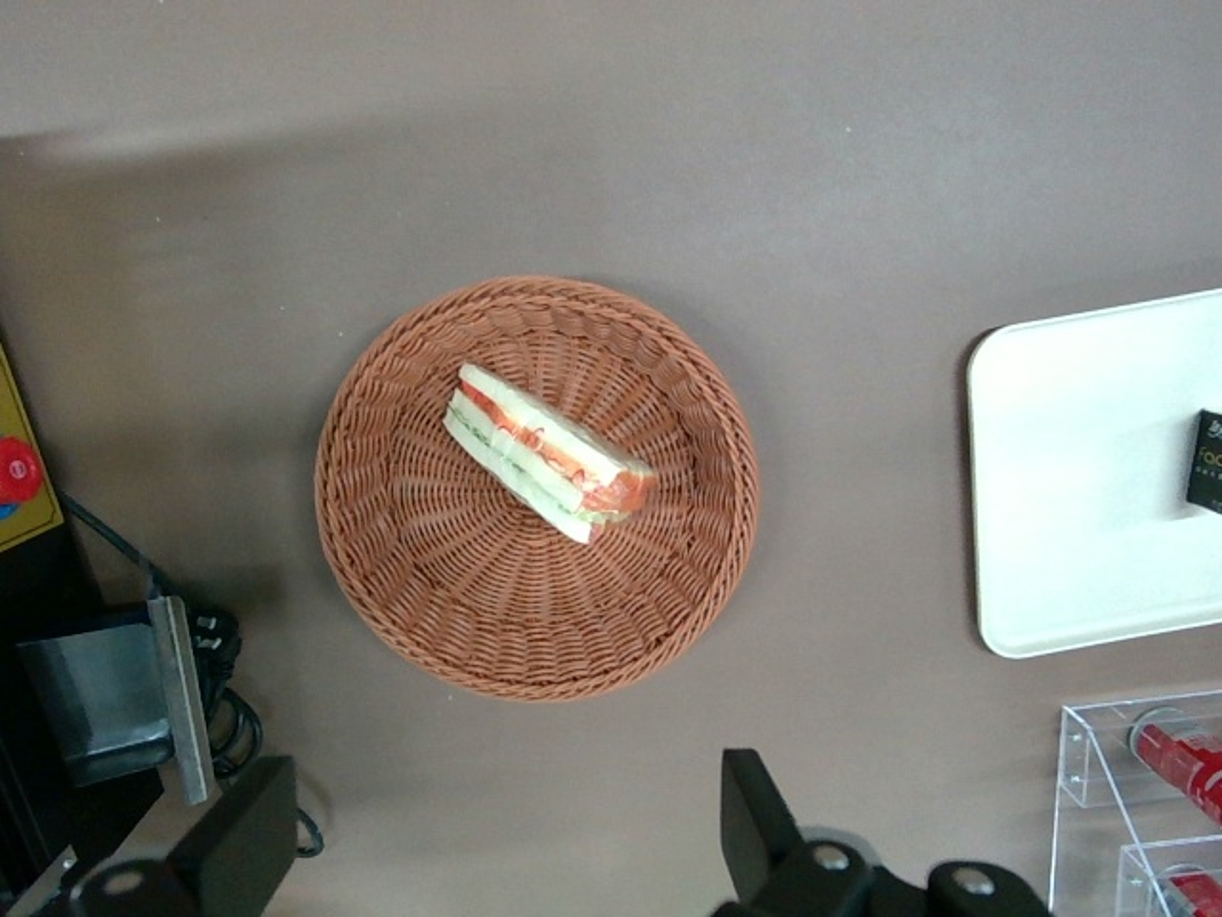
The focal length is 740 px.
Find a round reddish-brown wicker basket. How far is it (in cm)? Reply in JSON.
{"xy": [510, 610], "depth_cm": 55.3}
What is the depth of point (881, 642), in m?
0.591
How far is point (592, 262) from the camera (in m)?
0.511
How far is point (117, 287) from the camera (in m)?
0.503
